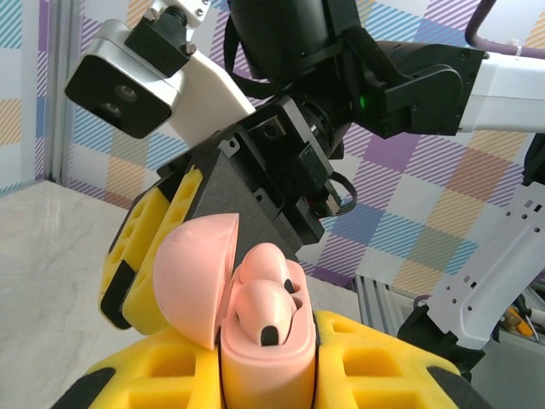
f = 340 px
Measured from the camera, what are the coordinates of the pinkish earbud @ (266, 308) along x right, y down, z forward? Please use centimetres.
Answer:
[0.0, 2.0, 6.4]
